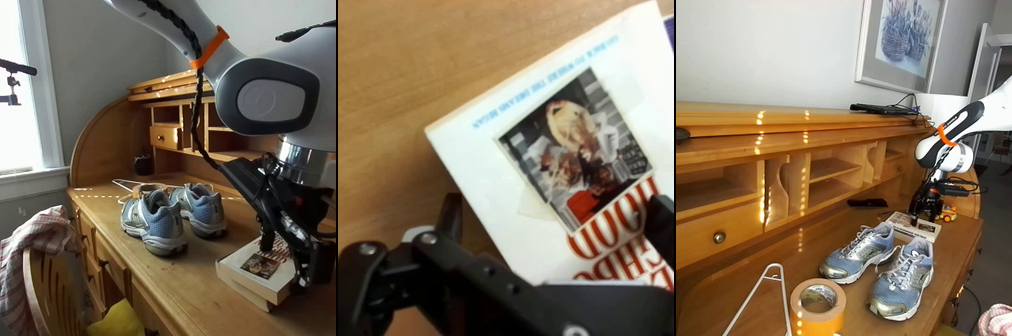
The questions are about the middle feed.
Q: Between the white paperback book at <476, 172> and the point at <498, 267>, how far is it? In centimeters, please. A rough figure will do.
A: Just about 5 cm.
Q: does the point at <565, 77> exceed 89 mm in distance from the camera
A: yep
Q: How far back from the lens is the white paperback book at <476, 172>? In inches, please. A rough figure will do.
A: Depth: 5 in.
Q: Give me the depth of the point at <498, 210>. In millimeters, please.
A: Its depth is about 143 mm.
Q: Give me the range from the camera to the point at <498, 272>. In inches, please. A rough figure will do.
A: Looks like 4 in.
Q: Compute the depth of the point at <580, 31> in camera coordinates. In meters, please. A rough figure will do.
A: The point at <580, 31> sits about 0.18 m away.
